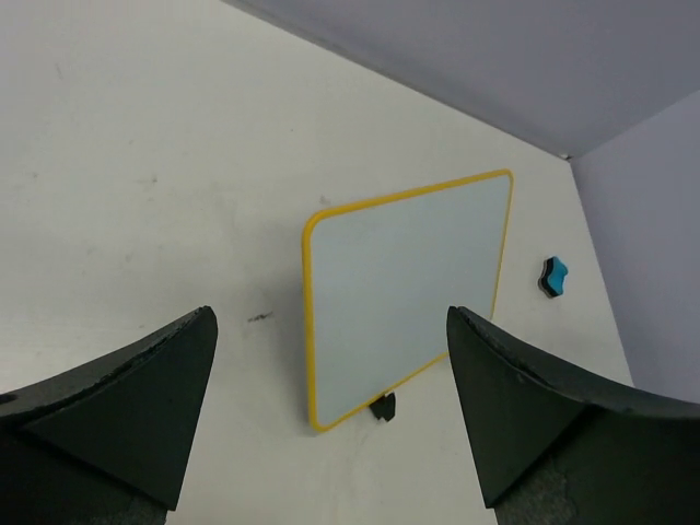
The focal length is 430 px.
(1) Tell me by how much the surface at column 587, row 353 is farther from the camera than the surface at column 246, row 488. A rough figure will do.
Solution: 35 cm.
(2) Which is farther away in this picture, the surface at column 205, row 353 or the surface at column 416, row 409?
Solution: The surface at column 416, row 409.
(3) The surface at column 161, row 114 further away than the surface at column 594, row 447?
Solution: Yes.
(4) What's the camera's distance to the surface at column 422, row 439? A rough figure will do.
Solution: 48 cm.
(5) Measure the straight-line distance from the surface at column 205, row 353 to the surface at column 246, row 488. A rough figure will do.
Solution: 28 cm.
